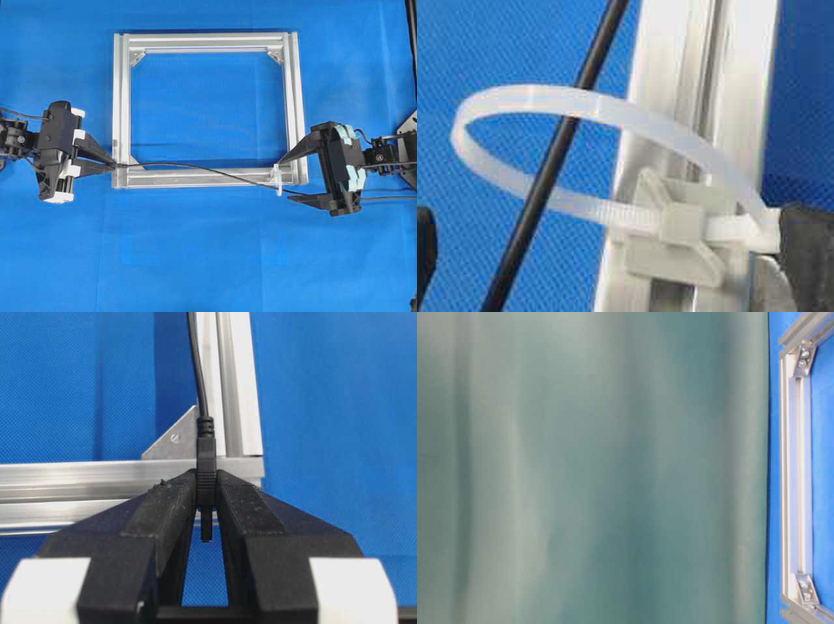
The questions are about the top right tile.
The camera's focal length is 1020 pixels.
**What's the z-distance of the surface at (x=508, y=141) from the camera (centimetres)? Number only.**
23.5

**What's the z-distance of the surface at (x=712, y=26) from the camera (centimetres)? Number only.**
22.1

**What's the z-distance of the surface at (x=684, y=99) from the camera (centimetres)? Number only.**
21.4

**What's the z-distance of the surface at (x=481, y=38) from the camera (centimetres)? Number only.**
24.6

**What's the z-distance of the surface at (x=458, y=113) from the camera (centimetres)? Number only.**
16.7

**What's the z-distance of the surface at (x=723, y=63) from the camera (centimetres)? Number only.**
21.7

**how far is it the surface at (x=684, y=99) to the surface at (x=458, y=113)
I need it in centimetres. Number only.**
6.2

